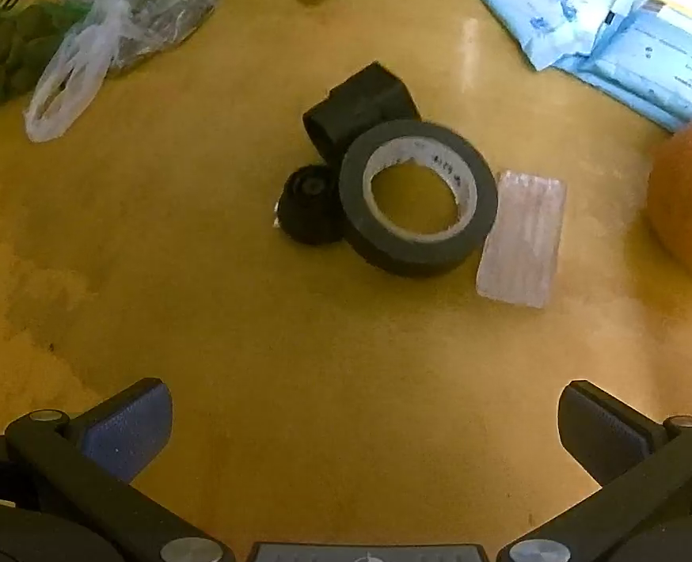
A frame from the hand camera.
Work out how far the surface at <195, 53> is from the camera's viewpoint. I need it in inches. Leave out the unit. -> 15.0
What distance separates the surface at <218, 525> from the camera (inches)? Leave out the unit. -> 8.8
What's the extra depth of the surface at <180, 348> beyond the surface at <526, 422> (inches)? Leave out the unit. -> 1.6
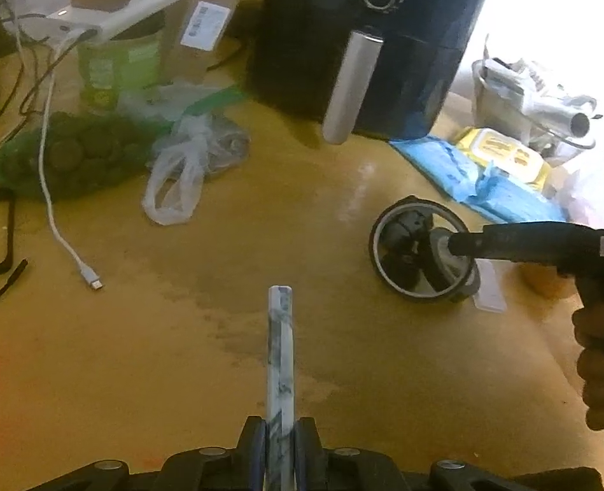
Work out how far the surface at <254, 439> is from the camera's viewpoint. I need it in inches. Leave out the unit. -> 4.6
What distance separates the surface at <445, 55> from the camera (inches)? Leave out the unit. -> 20.0
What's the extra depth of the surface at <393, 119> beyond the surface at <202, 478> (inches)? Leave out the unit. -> 19.0
